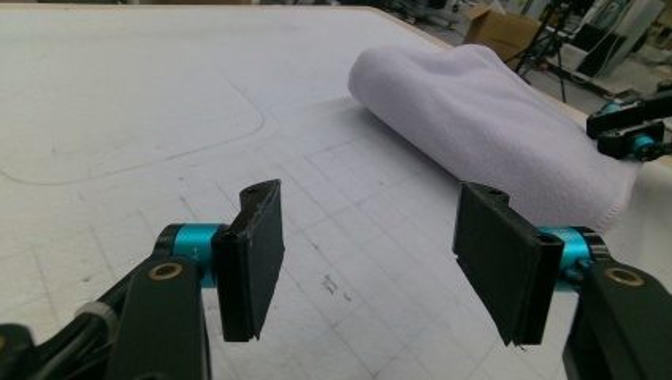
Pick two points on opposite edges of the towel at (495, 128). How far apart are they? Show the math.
Actual size: about 17.6 cm
Edges: (385, 47), (616, 219)
Size in pixels = sqrt((616 - 385)^2 + (219 - 47)^2) = 288 px
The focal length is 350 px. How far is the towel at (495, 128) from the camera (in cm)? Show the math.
Distance = focal length * actual size / size in pixels = 350 * 17.6 / 288 = 21.4 cm
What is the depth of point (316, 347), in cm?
13.2
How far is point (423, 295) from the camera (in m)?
0.161
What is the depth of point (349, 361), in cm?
13.1
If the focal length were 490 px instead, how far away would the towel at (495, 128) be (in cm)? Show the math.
Distance = focal length * actual size / size in pixels = 490 * 17.6 / 288 = 29.9 cm
